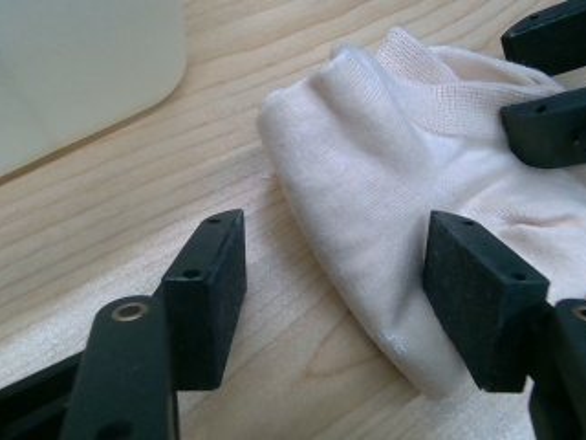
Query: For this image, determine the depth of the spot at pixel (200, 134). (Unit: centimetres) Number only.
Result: 13.4
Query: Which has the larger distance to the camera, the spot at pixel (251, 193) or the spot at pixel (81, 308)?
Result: spot at pixel (251, 193)
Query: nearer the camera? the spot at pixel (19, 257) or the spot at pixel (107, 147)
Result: spot at pixel (19, 257)
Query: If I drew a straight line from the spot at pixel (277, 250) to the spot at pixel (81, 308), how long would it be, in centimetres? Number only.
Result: 5.3
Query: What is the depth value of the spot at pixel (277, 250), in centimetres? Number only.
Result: 11.5
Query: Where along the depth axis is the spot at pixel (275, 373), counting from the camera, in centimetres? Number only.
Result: 9.9
